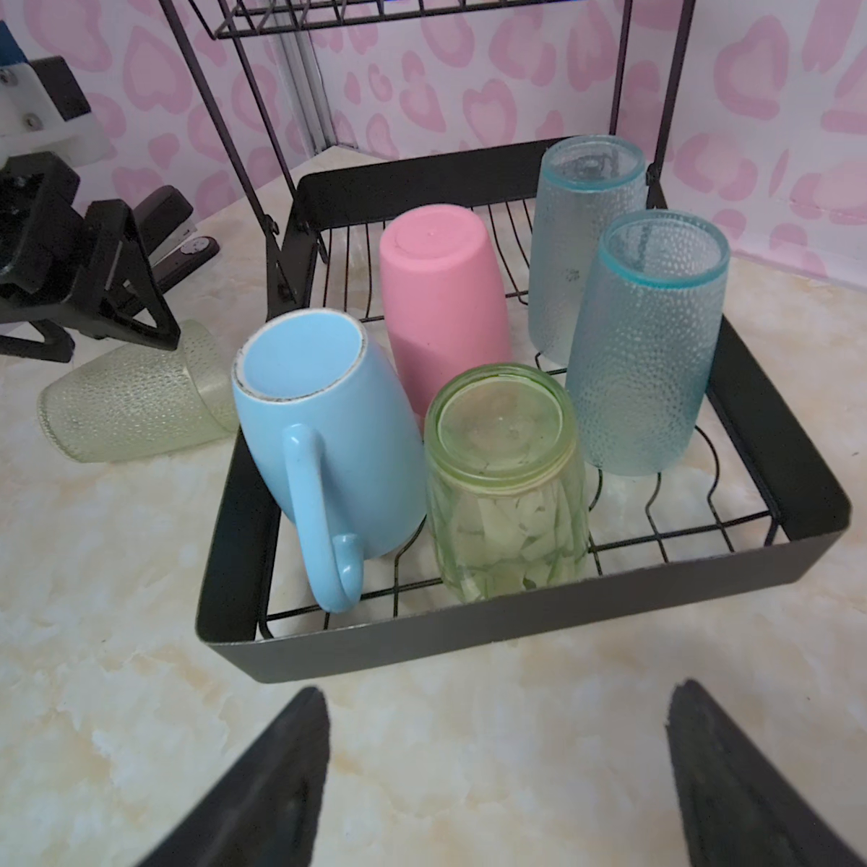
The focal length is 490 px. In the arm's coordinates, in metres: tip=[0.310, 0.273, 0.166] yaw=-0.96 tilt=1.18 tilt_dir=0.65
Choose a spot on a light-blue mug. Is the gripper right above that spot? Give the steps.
Light-blue mug: at (331, 431)
Going straight down, the gripper lands at: (518, 805)
Gap right in the picture ≈ -0.069 m
Gap up in the picture ≈ 0.108 m
Picture right, in the arm's axes = (cos(yaw), sin(yaw)) = (cos(-0.96), sin(-0.96)) = (0.574, -0.819)
Picture up, in the arm's axes = (-sin(yaw), cos(yaw)) = (0.819, 0.574)
Move = gap right * picture right + gap up * picture up = -0.069 * (0.574, -0.819) + 0.108 * (0.819, 0.574) = (0.049, 0.119) m
New position = tip + move = (0.310, 0.273) + (0.049, 0.119) = (0.359, 0.392) m
Distance to move = sqrt(0.049^2 + 0.119^2) = 0.129 m
Lined up (within 0.02 m)? 0.129 >= 0.02, so no
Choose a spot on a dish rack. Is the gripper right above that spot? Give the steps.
Dish rack: at (716, 528)
Going straight down, the gripper lands at: (518, 805)
Gap right in the picture ≈ 0.113 m
Gap up in the picture ≈ 0.113 m
Picture right, in the arm's axes = (cos(yaw), sin(yaw)) = (cos(-0.96), sin(-0.96)) = (0.574, -0.819)
Picture up, in the arm's axes = (-sin(yaw), cos(yaw)) = (0.819, 0.574)
Move = gap right * picture right + gap up * picture up = 0.113 * (0.574, -0.819) + 0.113 * (0.819, 0.574) = (0.157, -0.028) m
New position = tip + move = (0.310, 0.273) + (0.157, -0.028) = (0.467, 0.245) m
Distance to move = sqrt(0.157^2 + (-0.028)^2) = 0.159 m
Lined up (within 0.02 m)? 0.159 >= 0.02, so no
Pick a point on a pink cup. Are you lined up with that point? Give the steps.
Pink cup: at (441, 278)
Going straight down, the gripper lands at: (518, 805)
Gap right in the picture ≈ -0.027 m
Gap up in the picture ≈ 0.195 m
Picture right, in the arm's axes = (cos(yaw), sin(yaw)) = (cos(-0.96), sin(-0.96)) = (0.574, -0.819)
Picture up, in the arm's axes = (-sin(yaw), cos(yaw)) = (0.819, 0.574)
Move = gap right * picture right + gap up * picture up = -0.027 * (0.574, -0.819) + 0.195 * (0.819, 0.574) = (0.144, 0.134) m
New position = tip + move = (0.310, 0.273) + (0.144, 0.134) = (0.454, 0.407) m
Distance to move = sqrt(0.144^2 + 0.134^2) = 0.197 m
Lined up (within 0.02 m)? 0.197 >= 0.02, so no
